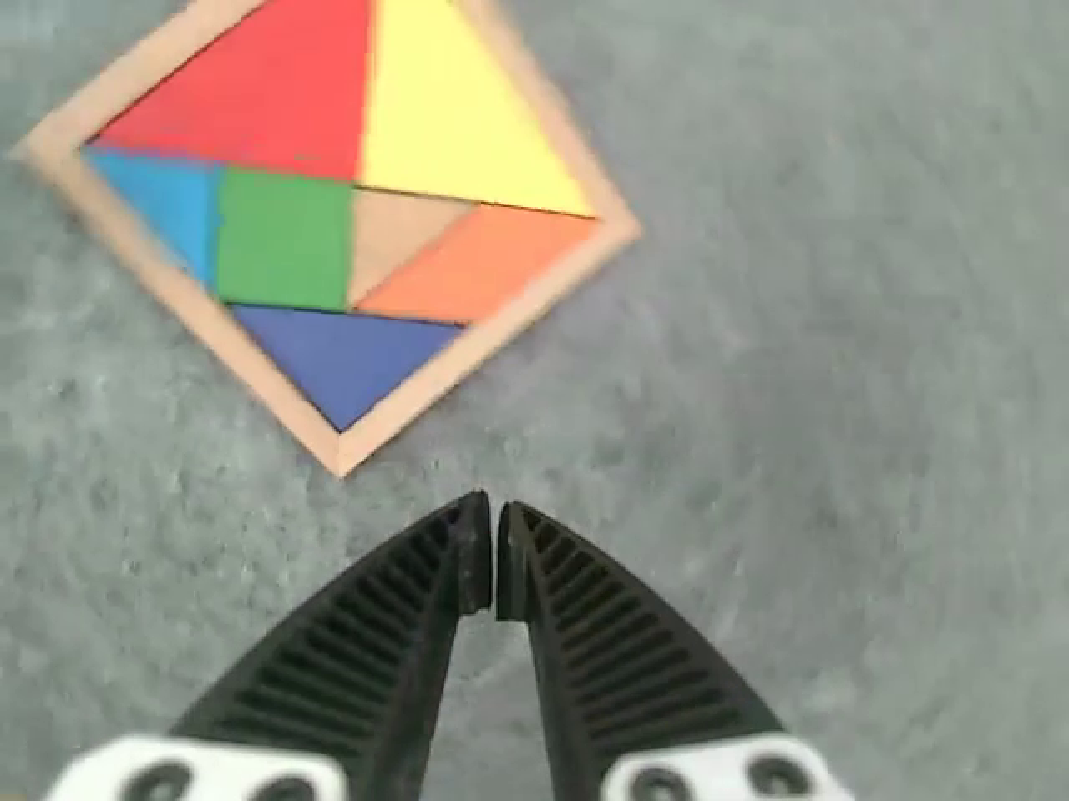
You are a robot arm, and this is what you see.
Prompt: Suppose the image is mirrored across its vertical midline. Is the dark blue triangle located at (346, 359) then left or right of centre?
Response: Right

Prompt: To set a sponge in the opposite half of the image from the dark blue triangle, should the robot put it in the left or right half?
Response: Right

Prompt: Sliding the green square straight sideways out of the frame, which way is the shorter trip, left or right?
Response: Left

